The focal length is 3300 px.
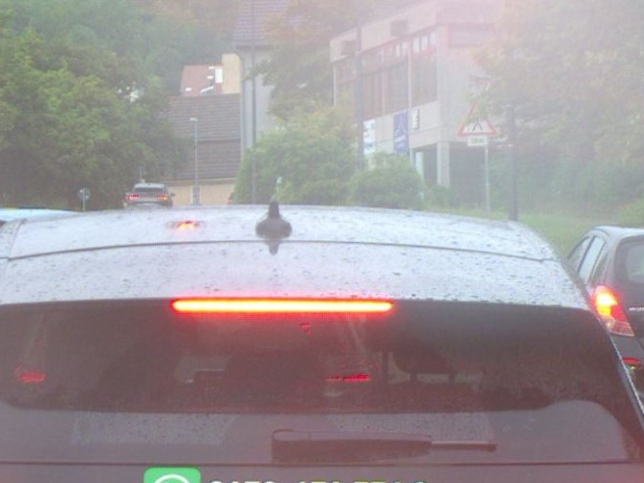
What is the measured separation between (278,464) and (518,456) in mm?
426

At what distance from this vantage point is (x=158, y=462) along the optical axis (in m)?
5.78

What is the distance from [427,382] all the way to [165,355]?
489mm

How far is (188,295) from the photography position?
5.80m

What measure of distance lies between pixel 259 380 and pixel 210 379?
9 centimetres

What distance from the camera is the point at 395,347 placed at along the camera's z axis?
582 centimetres

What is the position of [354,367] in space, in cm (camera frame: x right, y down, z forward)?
(6, 22, 581)

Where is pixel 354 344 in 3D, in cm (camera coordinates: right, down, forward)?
(6, 18, 575)

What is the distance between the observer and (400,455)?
5.75m

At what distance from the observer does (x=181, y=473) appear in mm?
5739

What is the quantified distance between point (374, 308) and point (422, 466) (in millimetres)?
288

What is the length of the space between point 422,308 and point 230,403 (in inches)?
14.8

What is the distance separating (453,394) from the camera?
5.83m

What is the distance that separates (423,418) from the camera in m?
5.75

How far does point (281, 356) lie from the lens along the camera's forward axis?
19.2 ft

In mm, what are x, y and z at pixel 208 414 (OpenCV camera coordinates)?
(-200, 302, 5793)

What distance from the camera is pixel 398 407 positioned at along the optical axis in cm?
577

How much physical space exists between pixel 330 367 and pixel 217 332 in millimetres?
244
